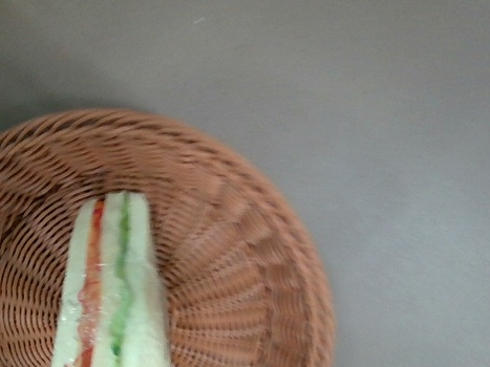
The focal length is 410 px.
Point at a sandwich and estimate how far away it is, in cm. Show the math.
Pixel: (111, 308)
Opposite edges: (59, 314), (168, 314)
Size in pixels = 168 - 59 = 109 px
Real size ≈ 6.5 cm
Depth = focal length * real size / size in pixels = 410 * 6.5 / 109 = 24.4 cm
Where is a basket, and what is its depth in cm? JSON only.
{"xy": [251, 290], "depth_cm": 29.8}
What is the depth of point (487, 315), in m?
0.302
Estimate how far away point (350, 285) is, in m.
0.306
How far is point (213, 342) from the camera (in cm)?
30.5
